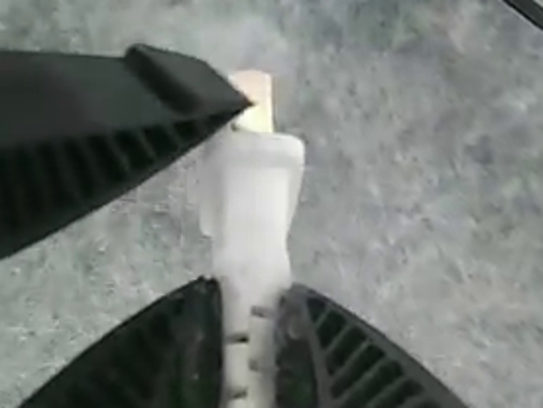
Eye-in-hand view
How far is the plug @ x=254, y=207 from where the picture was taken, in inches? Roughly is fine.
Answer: ~6 inches
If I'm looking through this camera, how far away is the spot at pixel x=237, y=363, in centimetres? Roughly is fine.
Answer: ~14 centimetres
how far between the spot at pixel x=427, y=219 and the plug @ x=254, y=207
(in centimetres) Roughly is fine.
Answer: ~15 centimetres
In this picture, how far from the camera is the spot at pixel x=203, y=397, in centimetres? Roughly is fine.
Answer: ~12 centimetres
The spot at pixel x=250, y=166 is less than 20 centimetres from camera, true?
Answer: yes
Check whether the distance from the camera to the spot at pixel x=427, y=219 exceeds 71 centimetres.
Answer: no
